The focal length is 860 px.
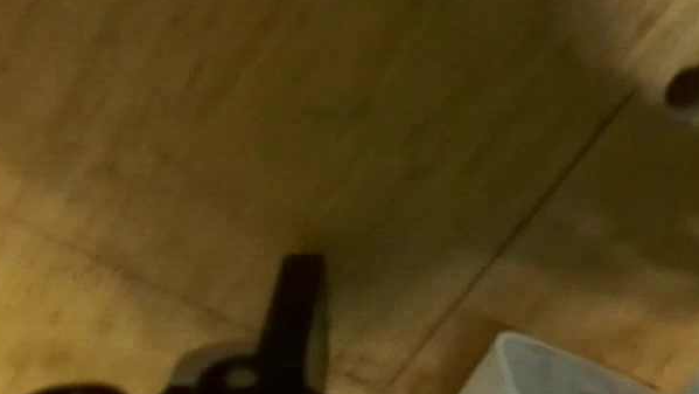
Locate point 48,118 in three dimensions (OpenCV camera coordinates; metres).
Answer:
(-0.048, -0.012, 0.143)

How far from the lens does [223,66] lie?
0.14 metres

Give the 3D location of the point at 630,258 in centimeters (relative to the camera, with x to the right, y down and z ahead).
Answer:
(5.2, 1.1, 15.5)

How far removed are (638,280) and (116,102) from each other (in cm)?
9.7

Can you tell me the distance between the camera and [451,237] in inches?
5.99

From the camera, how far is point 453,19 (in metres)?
0.14

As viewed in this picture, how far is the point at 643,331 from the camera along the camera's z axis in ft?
0.53

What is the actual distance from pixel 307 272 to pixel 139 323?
0.119ft

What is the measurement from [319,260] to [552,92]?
4.8cm

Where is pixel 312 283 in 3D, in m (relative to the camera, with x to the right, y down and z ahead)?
(-0.006, 0.014, 0.139)

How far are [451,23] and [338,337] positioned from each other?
6.1 cm

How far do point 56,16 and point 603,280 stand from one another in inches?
4.07

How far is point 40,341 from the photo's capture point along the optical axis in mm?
160

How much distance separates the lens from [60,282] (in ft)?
0.51

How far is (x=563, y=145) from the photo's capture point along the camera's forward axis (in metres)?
0.14

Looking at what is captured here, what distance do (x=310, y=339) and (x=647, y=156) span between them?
6.7 cm

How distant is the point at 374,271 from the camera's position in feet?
0.51

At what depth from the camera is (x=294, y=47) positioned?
0.455 feet
